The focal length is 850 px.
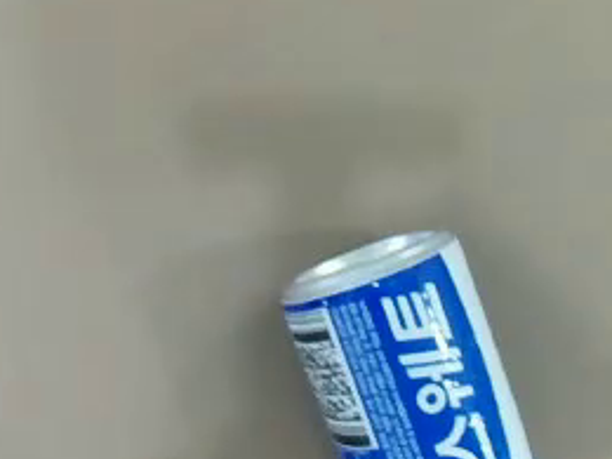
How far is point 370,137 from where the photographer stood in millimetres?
260

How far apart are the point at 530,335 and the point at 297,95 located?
0.351 ft

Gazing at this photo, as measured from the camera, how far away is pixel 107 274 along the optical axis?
0.25m

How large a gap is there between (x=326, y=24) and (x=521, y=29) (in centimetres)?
6.3

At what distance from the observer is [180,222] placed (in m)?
0.25

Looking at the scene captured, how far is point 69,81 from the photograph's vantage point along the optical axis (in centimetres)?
24.7

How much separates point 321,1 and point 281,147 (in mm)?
47

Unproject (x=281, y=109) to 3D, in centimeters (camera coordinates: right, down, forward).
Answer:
(-0.8, -3.6, 25.6)

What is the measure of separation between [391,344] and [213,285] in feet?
0.21

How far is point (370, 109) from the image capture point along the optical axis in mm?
259

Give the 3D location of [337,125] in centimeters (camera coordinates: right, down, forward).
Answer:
(0.9, -3.1, 25.8)

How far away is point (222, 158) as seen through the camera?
0.25 meters

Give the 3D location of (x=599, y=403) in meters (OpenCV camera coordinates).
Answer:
(0.099, 0.058, 0.273)

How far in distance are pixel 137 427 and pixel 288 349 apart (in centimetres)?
5.2

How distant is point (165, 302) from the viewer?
0.828ft

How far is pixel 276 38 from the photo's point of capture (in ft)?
0.84

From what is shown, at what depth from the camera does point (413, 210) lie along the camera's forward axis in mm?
262

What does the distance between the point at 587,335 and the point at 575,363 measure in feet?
0.03
